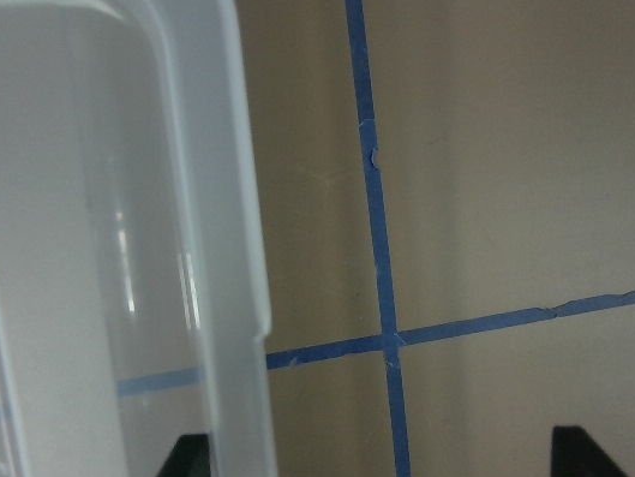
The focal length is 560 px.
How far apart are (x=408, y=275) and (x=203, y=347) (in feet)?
0.432

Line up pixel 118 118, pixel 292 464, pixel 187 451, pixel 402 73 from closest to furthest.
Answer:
pixel 187 451, pixel 118 118, pixel 402 73, pixel 292 464

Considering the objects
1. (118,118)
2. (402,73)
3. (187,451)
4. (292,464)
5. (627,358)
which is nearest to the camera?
(187,451)

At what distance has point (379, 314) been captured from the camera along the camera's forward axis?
0.347 metres

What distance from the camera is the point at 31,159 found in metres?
0.303

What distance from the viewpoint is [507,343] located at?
36.4cm

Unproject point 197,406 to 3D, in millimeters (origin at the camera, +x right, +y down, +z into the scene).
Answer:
(-72, 100, 336)

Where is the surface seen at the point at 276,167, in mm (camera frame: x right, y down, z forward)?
(-24, -41, 324)

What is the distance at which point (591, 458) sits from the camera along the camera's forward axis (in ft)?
0.404

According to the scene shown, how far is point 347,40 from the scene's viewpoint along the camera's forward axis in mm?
321

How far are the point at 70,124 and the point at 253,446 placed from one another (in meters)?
0.215

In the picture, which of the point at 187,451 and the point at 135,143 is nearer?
the point at 187,451

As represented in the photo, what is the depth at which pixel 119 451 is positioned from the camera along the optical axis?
0.332 meters

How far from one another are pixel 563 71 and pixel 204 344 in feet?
0.908

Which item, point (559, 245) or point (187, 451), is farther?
point (559, 245)

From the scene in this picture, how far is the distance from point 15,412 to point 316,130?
0.767 ft

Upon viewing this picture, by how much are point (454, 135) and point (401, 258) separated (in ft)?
0.270

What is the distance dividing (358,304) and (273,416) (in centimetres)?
8.6

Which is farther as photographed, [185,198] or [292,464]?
[292,464]

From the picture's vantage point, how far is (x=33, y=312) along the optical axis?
31.3 cm

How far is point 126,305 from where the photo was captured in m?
0.321

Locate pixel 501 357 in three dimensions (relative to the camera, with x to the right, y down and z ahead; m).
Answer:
(0.121, 0.079, 0.365)

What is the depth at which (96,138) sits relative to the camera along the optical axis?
12.07 inches
